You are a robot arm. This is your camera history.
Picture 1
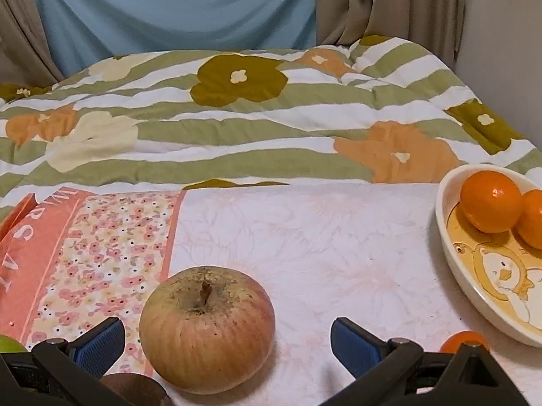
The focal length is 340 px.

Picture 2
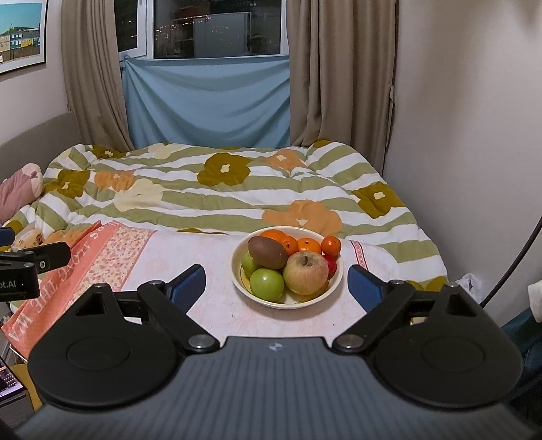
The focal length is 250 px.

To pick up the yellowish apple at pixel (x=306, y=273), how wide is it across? approximately 7.1 cm
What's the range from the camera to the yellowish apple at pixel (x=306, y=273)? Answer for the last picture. approximately 37.0 cm
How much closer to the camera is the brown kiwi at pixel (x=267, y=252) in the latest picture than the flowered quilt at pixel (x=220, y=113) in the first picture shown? 35.9 cm
